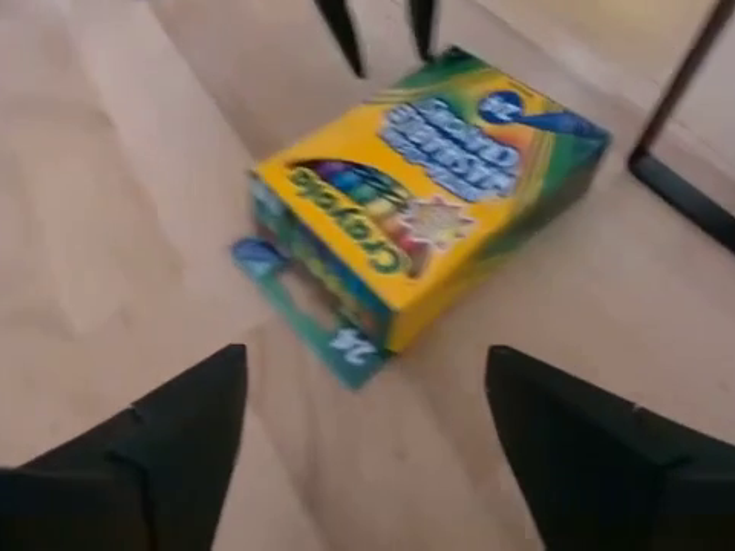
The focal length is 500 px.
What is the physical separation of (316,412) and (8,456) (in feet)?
0.332

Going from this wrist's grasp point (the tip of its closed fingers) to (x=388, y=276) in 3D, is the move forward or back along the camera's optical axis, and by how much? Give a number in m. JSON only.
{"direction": "forward", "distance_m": 0.045}

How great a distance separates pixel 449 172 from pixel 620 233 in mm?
65

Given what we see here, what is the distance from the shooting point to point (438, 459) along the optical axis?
148 millimetres

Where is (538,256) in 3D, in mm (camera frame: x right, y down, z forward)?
(60, -7, 181)

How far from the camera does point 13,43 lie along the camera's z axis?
0.881 ft

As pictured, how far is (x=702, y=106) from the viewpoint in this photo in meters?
0.214

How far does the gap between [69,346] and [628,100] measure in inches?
9.55

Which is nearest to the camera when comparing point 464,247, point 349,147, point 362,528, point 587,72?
point 362,528

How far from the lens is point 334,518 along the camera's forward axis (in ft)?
0.460

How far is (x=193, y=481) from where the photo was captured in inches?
2.84

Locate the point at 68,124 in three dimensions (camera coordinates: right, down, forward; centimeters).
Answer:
(-14.6, -7.4, 23.0)

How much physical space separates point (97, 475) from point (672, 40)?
11.01 inches

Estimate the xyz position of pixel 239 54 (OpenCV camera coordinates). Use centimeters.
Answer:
(-6.5, -11.3, 24.9)

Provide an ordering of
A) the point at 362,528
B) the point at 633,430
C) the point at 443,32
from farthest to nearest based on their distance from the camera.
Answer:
the point at 443,32 > the point at 362,528 > the point at 633,430

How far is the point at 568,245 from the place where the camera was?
0.183 m

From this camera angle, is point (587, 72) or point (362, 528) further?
point (587, 72)

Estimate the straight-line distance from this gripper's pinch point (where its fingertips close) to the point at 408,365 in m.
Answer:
0.055

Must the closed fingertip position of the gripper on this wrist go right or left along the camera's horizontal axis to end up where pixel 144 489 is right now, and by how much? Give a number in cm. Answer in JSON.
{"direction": "left", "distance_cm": 2.8}

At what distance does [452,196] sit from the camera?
17.2cm

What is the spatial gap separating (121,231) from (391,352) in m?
0.120

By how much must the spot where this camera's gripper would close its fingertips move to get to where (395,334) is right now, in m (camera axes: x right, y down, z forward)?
(0.007, -0.001, 0.046)

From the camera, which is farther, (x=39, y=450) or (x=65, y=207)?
(x=65, y=207)

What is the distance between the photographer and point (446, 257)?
0.159m

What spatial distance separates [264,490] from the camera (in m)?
0.144

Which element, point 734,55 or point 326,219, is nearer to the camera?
point 326,219

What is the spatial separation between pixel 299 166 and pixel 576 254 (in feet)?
0.338
